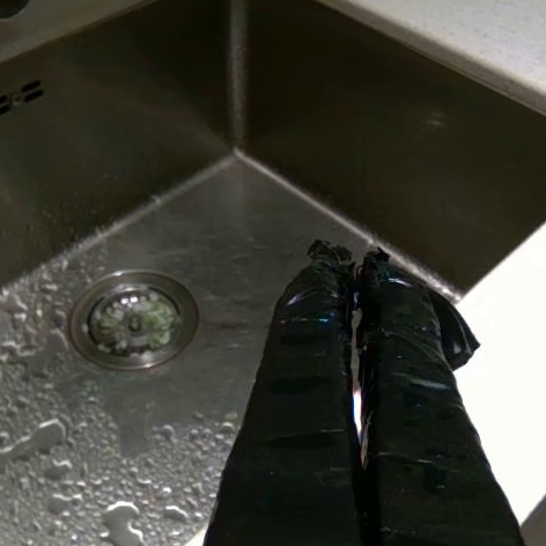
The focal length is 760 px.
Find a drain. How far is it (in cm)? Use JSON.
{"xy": [137, 316], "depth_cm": 68.0}
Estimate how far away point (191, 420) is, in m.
0.616
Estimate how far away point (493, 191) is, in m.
0.617
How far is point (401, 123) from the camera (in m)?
0.648
